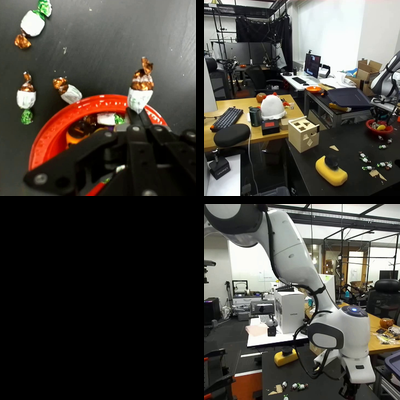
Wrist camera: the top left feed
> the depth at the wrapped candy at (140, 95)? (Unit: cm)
Estimated at 15.2 centimeters.
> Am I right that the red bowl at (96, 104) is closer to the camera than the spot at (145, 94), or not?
Nope
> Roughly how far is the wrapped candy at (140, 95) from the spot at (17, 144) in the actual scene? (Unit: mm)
193 millimeters
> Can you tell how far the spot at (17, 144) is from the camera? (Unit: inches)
Depth: 10.5 inches.
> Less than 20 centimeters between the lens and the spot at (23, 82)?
Nope
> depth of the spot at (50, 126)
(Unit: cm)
The depth is 21.1 centimeters.
